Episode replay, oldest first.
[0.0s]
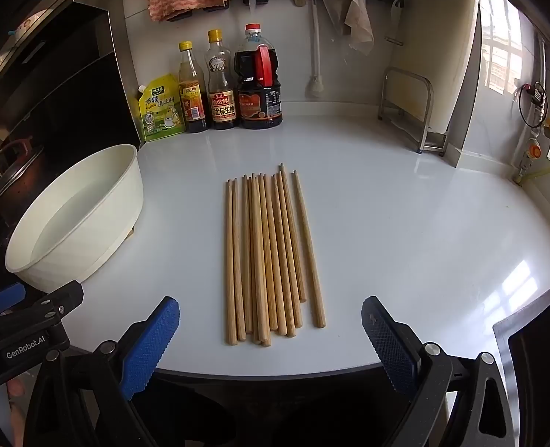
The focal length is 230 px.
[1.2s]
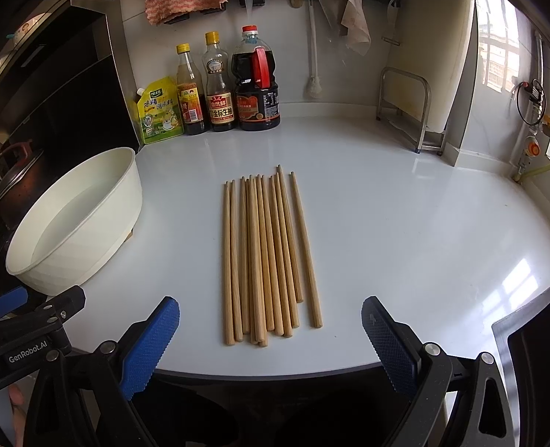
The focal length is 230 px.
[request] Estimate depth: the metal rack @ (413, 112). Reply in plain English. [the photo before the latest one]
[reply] Estimated at 39.8 centimeters.
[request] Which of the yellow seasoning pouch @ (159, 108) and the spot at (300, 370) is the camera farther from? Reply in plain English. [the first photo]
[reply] I'd go with the yellow seasoning pouch @ (159, 108).
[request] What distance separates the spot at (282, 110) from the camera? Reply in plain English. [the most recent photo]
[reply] It's about 55.8 centimeters away.
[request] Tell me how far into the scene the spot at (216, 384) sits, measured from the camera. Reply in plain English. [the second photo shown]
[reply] That's 14.9 centimeters.
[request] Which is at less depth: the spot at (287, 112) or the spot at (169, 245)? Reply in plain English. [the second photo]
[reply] Closer: the spot at (169, 245)
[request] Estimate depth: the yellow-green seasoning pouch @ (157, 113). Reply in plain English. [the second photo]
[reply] Depth: 51.0 centimeters.
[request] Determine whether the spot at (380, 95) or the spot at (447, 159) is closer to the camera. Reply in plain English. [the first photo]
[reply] The nearer one is the spot at (447, 159).
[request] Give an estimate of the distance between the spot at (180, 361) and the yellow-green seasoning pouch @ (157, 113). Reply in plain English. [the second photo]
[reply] roughly 59.9 centimeters
